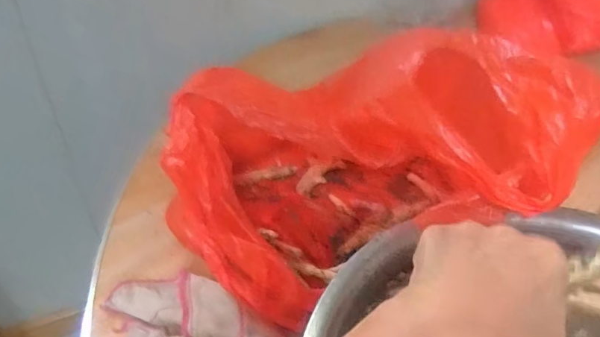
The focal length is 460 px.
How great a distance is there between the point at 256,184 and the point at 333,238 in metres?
0.11

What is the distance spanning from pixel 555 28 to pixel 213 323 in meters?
0.81

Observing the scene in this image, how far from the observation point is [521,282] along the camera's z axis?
0.25 meters

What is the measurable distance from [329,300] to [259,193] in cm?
22.9

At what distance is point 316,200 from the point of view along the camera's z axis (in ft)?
1.82

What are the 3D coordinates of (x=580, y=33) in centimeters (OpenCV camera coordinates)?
(51.1, -24.7, 85.3)

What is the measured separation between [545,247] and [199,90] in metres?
0.30

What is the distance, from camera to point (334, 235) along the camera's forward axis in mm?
534

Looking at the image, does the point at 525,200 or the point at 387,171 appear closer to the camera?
the point at 525,200

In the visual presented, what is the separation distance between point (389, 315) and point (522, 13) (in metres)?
0.85

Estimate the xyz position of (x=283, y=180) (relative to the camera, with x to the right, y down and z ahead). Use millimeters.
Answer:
(-22, 15, 580)

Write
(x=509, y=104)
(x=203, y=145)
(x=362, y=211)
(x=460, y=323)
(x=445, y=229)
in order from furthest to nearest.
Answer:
(x=362, y=211), (x=203, y=145), (x=509, y=104), (x=445, y=229), (x=460, y=323)

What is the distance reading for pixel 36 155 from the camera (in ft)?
3.58

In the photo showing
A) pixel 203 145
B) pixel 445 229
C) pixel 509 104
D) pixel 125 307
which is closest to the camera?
pixel 445 229

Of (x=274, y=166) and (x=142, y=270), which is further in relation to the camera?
(x=274, y=166)

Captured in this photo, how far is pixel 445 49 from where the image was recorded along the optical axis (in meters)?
0.39

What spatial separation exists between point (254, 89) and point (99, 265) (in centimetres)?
24.8

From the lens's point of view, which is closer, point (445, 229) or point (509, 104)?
point (445, 229)

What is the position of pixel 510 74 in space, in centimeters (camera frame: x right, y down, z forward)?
(16.3, -7.3, 36.1)

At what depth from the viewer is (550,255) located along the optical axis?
264 millimetres

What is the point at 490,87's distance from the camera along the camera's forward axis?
0.36 meters

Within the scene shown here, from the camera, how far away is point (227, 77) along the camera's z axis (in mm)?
459

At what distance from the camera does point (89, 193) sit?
127.4cm
